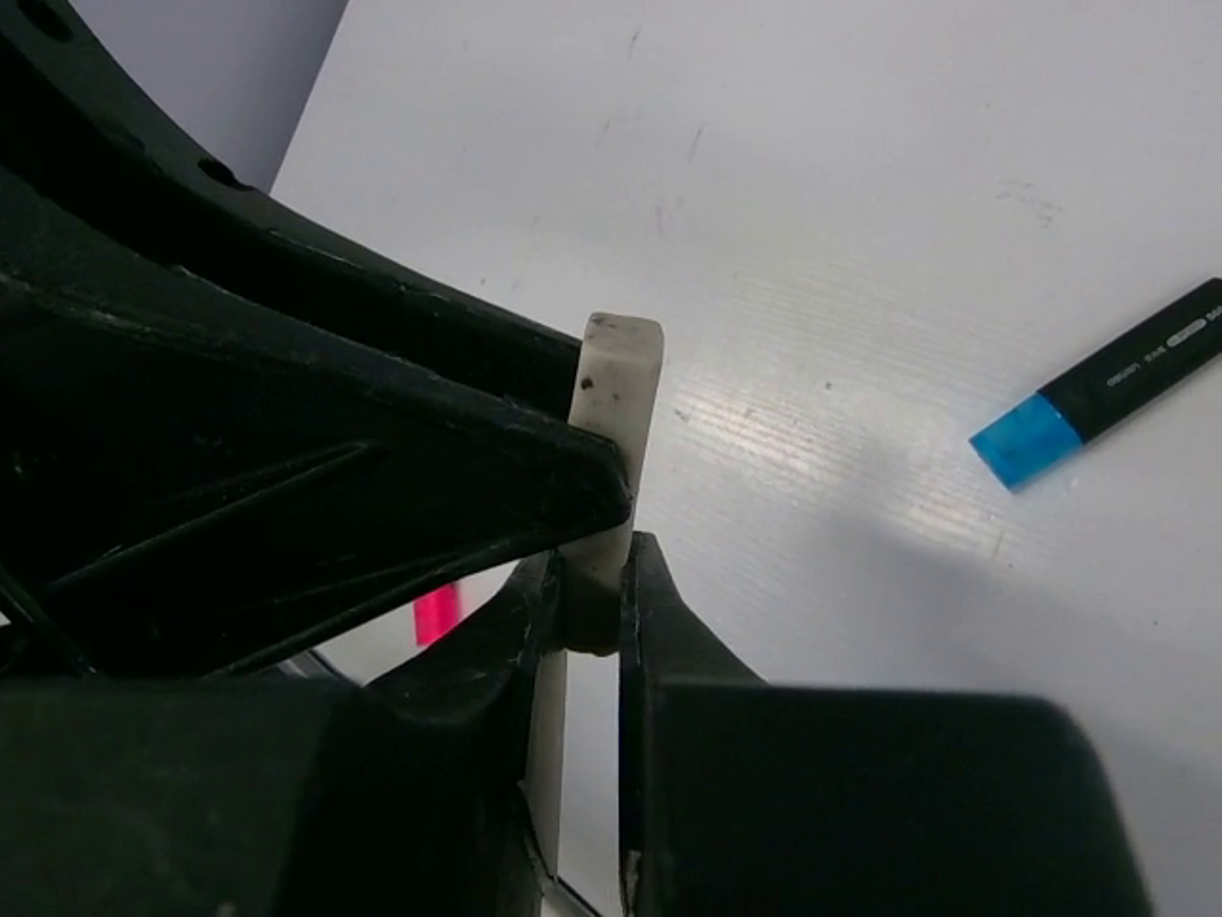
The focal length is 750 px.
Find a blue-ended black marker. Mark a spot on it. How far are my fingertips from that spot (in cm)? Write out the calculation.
Where the fingertips would meet: pixel (598, 549), depth ≈ 14.9 cm
Blue-ended black marker: pixel (1117, 381), depth ≈ 28.0 cm
Forward = object depth − fingertip depth = 28.0 − 14.9 = 13.1 cm
Right of the fingertips ≈ 19.1 cm
Down from the fingertips ≈ -4.6 cm
Distance = √(forward² + right² + down²) = √(13.1² + 19.1² + (-4.6)²) = 23.6 cm
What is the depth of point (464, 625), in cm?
9.6
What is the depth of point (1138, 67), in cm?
30.7
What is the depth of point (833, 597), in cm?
33.4
